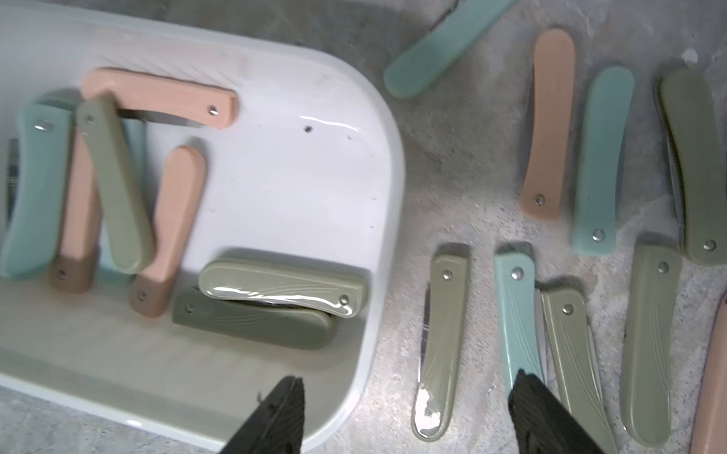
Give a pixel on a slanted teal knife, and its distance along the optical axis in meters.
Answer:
[457, 28], 0.185 meters

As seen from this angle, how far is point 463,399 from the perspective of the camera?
0.207 metres

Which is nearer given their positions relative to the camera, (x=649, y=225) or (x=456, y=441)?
(x=649, y=225)

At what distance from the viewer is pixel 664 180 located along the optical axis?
175 mm

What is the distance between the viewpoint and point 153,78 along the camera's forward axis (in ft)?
0.707

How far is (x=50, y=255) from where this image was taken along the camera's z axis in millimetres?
238

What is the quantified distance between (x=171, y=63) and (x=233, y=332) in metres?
0.148

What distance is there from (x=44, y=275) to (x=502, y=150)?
0.294 m

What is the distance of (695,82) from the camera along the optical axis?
0.163m

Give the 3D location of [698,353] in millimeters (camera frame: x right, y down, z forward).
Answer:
(190, 67, 181)

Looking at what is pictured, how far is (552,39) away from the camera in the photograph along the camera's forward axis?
175 millimetres

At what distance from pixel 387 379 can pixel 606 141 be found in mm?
180

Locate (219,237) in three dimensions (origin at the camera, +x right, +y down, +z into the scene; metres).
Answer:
(-0.088, 0.005, 0.226)

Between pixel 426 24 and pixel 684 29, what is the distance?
0.145 meters

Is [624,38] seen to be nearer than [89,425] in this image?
Yes

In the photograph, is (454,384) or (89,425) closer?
(454,384)

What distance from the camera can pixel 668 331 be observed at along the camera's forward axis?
177 mm

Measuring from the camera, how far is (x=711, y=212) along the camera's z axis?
6.52 inches
